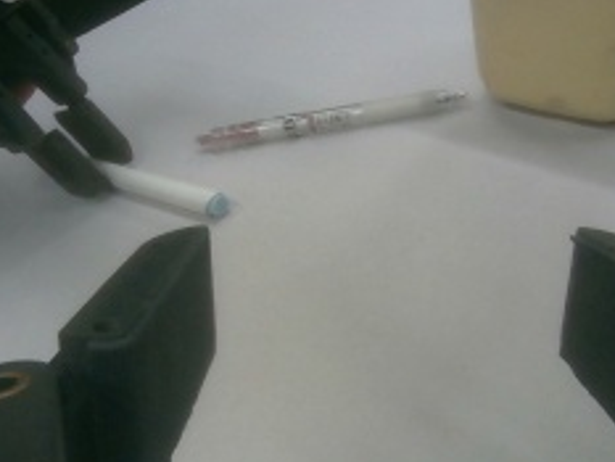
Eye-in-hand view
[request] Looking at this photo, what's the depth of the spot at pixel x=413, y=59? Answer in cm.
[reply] 34.4
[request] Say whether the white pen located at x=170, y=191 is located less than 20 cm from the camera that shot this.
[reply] No.
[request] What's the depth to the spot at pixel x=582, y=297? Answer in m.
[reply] 0.093
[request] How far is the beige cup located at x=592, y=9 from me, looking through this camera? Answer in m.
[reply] 0.213
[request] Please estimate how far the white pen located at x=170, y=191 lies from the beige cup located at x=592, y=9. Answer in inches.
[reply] 8.1
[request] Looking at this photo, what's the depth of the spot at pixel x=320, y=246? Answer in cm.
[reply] 24.5
